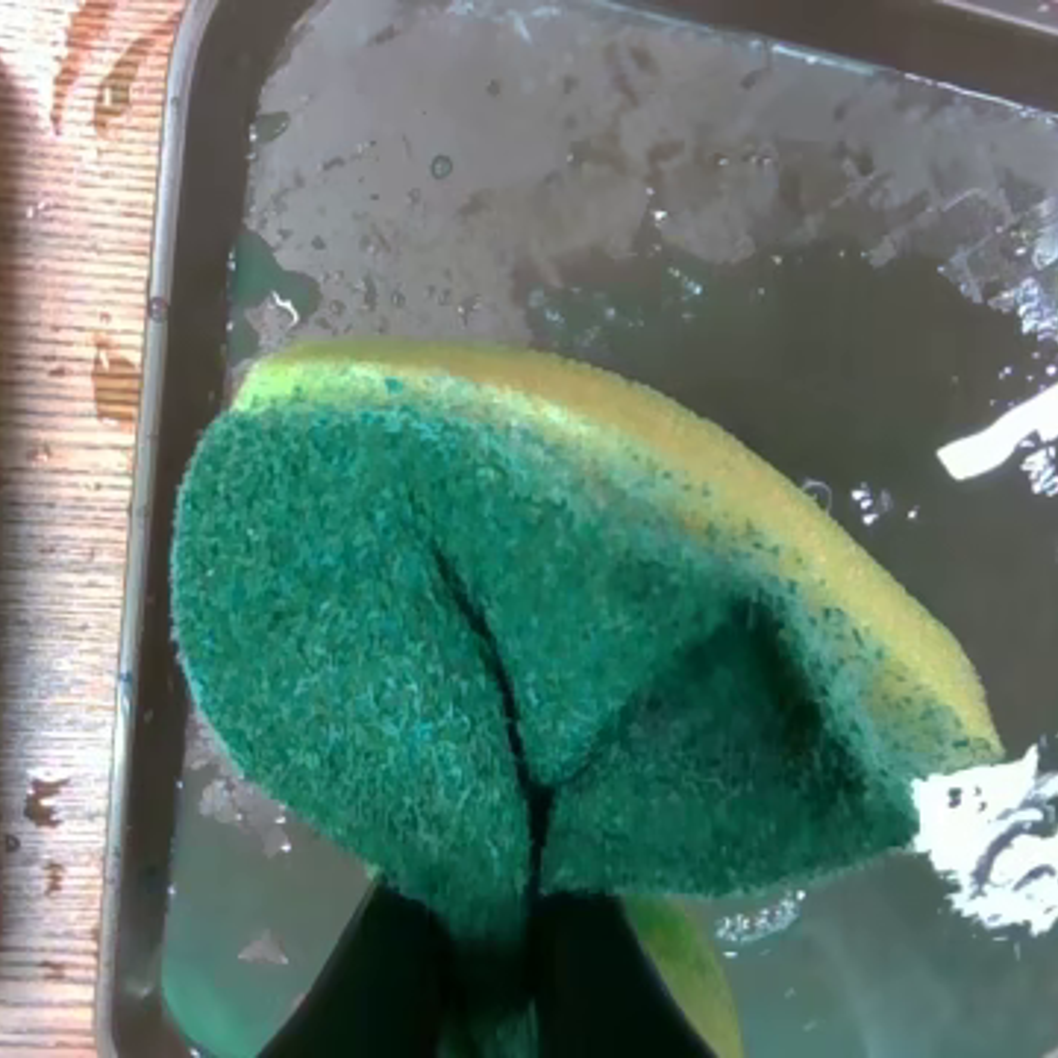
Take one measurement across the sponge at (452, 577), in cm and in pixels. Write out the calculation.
Physical span ≈ 6.2 cm
Endpoints: (230, 407), (831, 869)
Apparent span = √((831 - 230)² + (869 - 407)²) = 758 px
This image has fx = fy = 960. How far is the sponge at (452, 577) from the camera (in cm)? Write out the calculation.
Depth = focal length · physical span / apparent span = 960 · 6.2 / 758 = 7.9 cm
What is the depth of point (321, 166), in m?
0.18
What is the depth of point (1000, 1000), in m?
0.28
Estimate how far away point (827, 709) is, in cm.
7.6
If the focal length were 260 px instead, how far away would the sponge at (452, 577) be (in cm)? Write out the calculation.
Depth = focal length · physical span / apparent span = 260 · 6.2 / 758 = 2.1 cm
